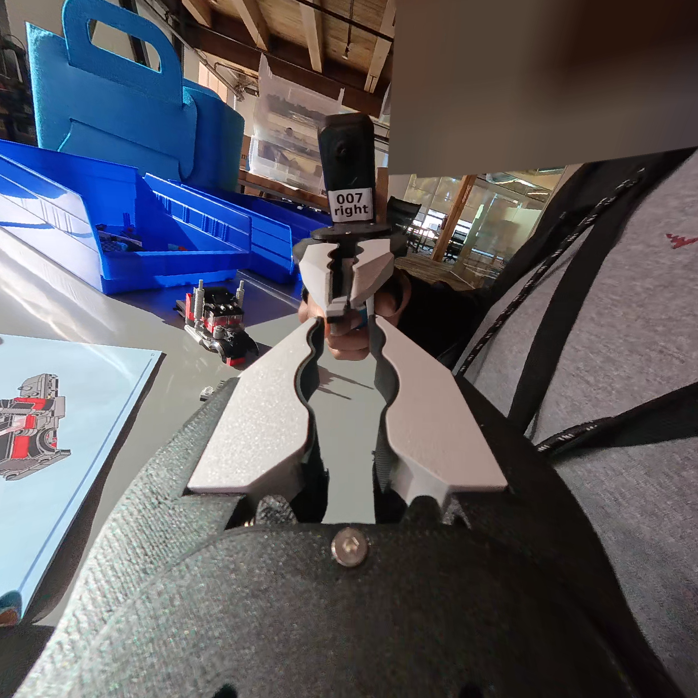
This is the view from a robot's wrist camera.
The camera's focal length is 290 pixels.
<question>Is it the case that pixel x=323, y=105 is closer to the camera than pixel x=36, y=105? (yes/no)</question>
<answer>no</answer>
<question>How far is pixel x=223, y=217 from pixel x=124, y=140 (inches)? Just the number.</question>
<answer>12.3</answer>
<question>Please report the distance between the lens and pixel x=209, y=305. Use inches. Just the number.</question>
<answer>10.9</answer>
<question>Camera distance of pixel x=223, y=217 (inches)? Just the number.</question>
<answer>18.3</answer>
<question>How far is pixel x=300, y=470 from me, looking through this camera (inches)? Just the number.</question>
<answer>2.8</answer>
<question>Could you work out the distance between pixel x=323, y=105 and pixel x=300, y=470 (inches)? Just the number.</question>
<answer>79.0</answer>
<question>Which sits in front relative to the camera, pixel x=566, y=257 or pixel x=124, y=140?</question>
<answer>pixel x=566, y=257</answer>
